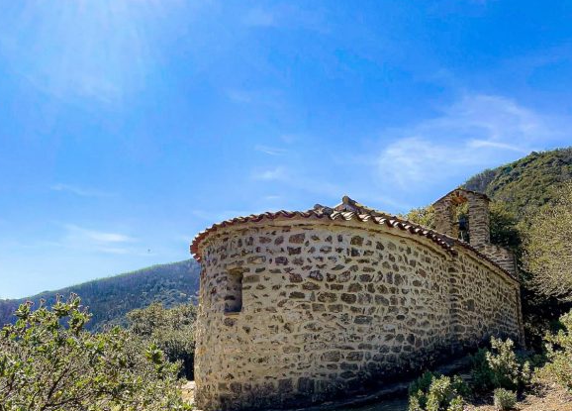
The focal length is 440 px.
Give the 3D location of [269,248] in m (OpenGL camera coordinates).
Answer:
(-0.29, -0.78, -8.22)

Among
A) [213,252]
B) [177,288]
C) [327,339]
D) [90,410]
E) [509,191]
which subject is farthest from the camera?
[177,288]

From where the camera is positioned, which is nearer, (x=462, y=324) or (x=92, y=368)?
(x=92, y=368)

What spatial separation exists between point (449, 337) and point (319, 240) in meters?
4.21

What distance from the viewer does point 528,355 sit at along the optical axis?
10373 mm

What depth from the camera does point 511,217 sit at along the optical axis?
24.4 m

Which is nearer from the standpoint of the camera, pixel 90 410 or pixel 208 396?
pixel 90 410

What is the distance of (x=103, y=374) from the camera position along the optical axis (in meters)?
2.85

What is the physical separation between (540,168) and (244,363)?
43.4 meters

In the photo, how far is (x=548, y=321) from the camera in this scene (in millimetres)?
20093

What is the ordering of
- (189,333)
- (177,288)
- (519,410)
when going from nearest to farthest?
(519,410) → (189,333) → (177,288)

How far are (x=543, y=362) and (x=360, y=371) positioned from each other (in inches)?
126

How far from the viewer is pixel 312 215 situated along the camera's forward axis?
809 cm

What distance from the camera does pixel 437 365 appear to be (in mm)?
8920

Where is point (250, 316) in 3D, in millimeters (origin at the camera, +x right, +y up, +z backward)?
(-613, -1986, -8080)

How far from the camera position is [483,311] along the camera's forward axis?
1185cm

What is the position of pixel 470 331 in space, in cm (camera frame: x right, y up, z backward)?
(459, -313, -1070)

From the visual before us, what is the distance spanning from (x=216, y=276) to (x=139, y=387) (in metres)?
6.00

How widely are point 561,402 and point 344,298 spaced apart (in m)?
3.82

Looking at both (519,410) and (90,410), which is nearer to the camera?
(90,410)

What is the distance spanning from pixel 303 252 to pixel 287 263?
36cm

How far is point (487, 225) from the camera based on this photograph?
1509cm

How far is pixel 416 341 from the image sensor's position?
861 cm
